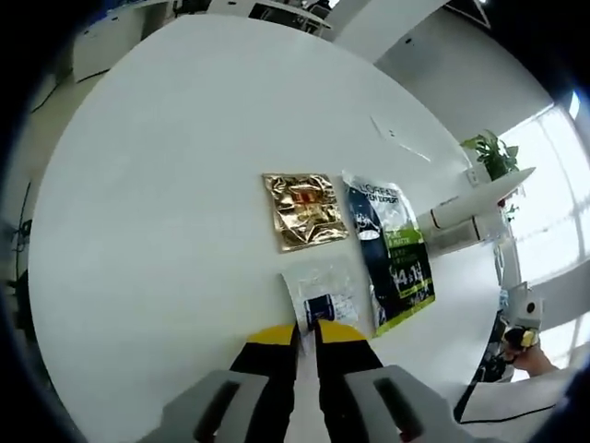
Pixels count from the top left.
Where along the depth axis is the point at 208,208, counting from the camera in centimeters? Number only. 12.0
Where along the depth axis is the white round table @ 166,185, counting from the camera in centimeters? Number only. 10.8
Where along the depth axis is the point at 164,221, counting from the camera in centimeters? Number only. 10.3
